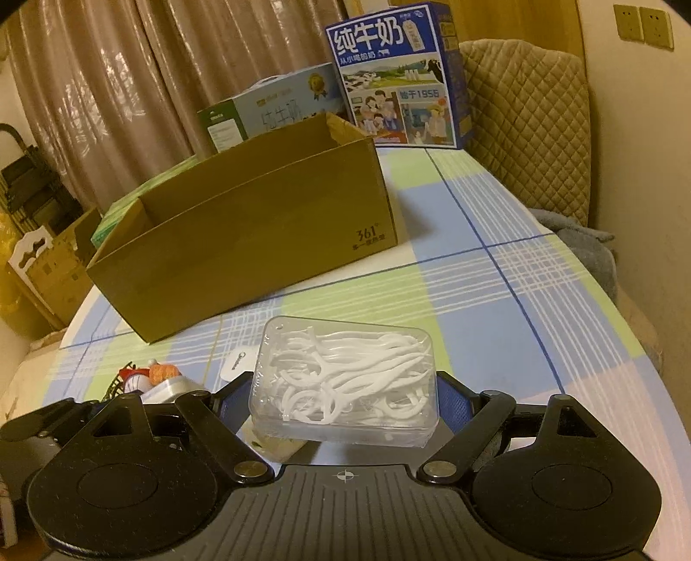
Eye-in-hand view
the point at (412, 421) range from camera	109mm.
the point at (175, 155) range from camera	1395mm.
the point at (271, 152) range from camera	447mm.
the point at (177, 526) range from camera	38mm.
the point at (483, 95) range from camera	532mm.
